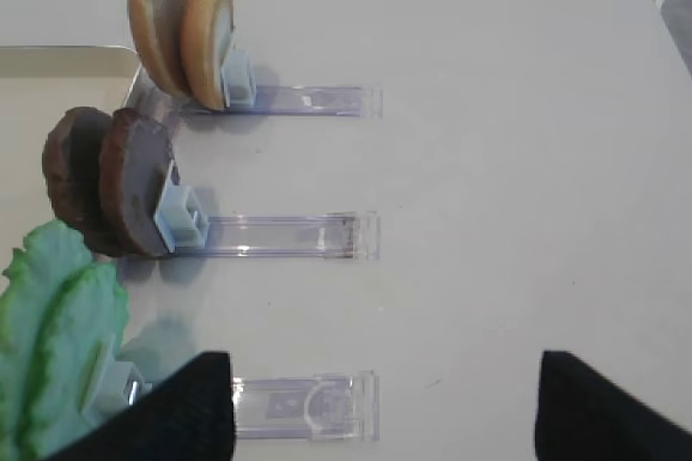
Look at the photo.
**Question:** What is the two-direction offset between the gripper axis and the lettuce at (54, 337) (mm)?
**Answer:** 137 mm to the left / 48 mm down

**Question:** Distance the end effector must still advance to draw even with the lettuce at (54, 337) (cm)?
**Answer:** 11.3 cm

